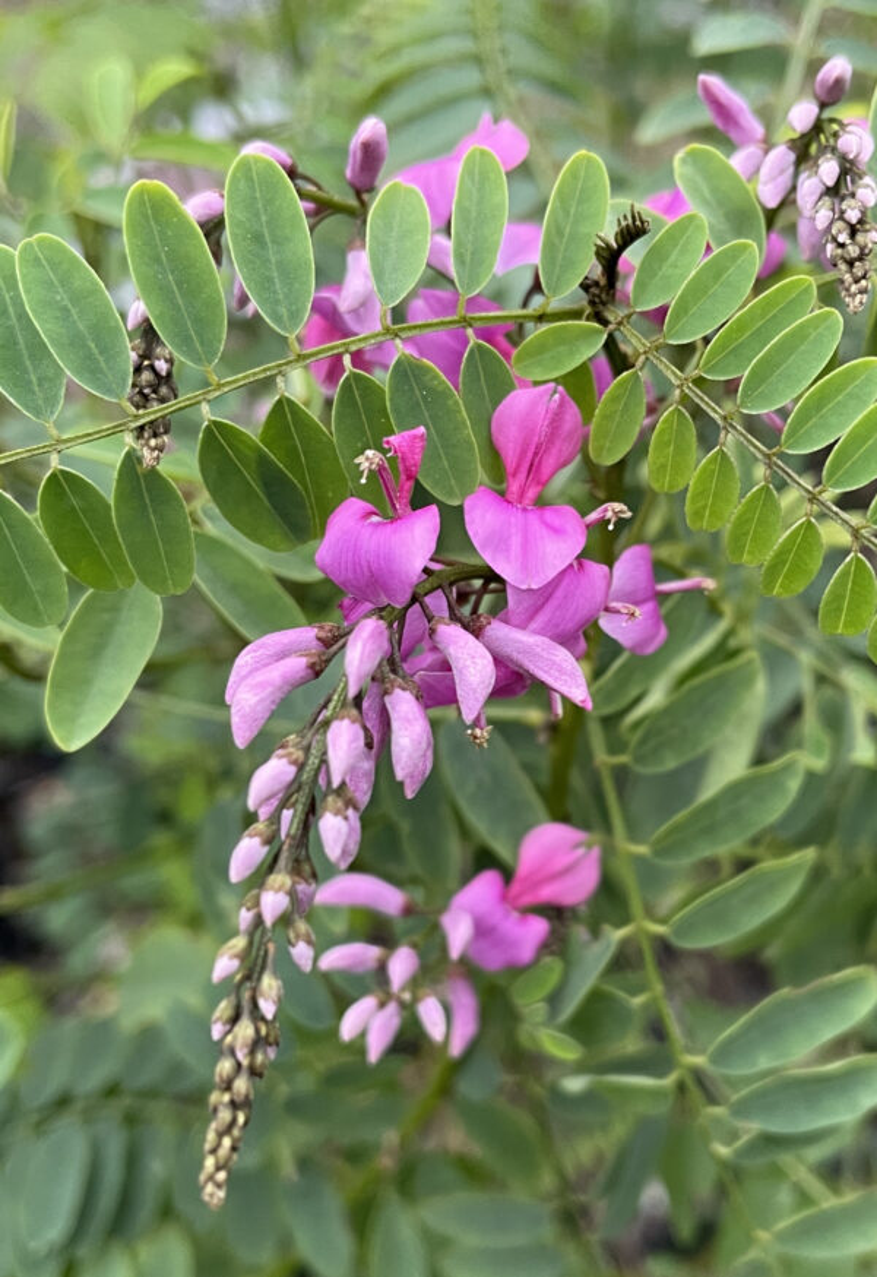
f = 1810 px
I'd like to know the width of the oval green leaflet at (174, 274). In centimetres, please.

about 0.8 centimetres

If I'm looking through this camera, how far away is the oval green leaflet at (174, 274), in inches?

about 7.3 inches

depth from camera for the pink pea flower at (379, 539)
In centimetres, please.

about 17.1 centimetres

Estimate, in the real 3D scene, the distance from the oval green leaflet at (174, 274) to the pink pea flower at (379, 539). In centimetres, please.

about 3.8 centimetres

